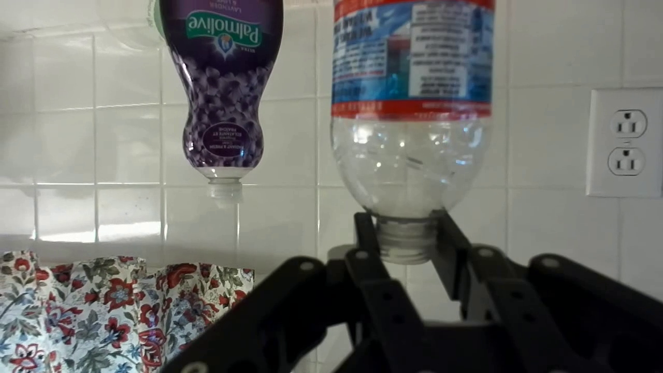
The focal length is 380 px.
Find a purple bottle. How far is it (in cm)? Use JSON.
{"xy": [221, 32], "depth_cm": 30.4}
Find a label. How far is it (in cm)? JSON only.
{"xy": [413, 45], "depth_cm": 12.9}
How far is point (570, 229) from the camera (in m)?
0.401
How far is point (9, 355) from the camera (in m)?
0.537
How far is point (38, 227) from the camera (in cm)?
57.5
